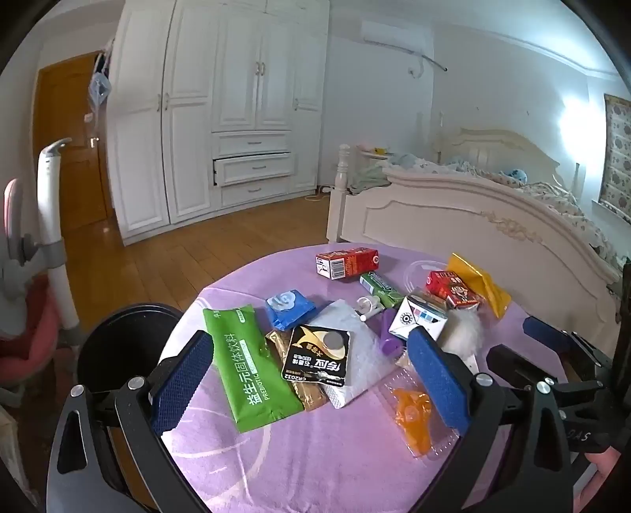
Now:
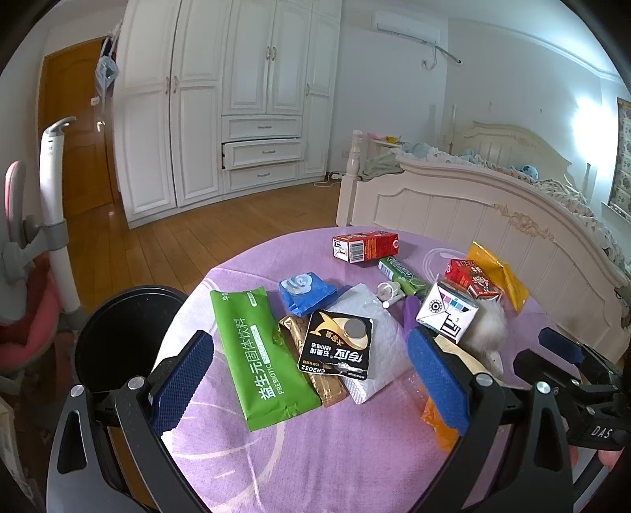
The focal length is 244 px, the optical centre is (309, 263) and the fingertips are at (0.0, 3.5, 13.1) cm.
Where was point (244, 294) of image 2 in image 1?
[233, 311]
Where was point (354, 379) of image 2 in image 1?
[332, 386]
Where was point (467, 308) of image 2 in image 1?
[436, 319]
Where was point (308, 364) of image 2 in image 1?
[290, 373]
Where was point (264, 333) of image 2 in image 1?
[252, 346]
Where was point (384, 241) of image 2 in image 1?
[364, 257]
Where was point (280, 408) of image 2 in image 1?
[267, 412]
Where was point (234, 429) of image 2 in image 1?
[225, 430]
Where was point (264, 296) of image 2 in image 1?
[252, 313]
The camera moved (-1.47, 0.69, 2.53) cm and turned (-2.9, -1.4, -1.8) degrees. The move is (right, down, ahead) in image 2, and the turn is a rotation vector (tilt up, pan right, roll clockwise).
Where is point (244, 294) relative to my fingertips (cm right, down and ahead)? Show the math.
In image 1: (233, 311)
Lens distortion: small
Corrected for the turn = (233, 311) rotated by (2.9, 1.4, 1.8) degrees = (239, 296)
Disparity in x = 239 - 244 = -5 px, too small to triangulate
Depth ~ 26.0 cm
Right of the camera ~ -7.2 cm
Down from the camera ~ 3.4 cm
From the fingertips = (right, down, depth) - fingertips = (-7.2, 3.4, 26.0) - (0.0, 3.5, 13.1) = (-7.2, -0.1, 12.9) cm
Would closing now pinch that exact spot? no
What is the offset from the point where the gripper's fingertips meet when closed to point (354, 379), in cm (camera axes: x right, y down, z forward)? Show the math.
In image 1: (332, 386)
Lens distortion: too large to triangulate
Depth ~ 18.8 cm
Right of the camera ~ 3.8 cm
Down from the camera ~ 9.8 cm
From the fingertips = (right, down, depth) - fingertips = (3.8, 9.8, 18.8) - (0.0, 3.5, 13.1) = (3.8, 6.3, 5.7) cm
Would closing now pinch that exact spot? no
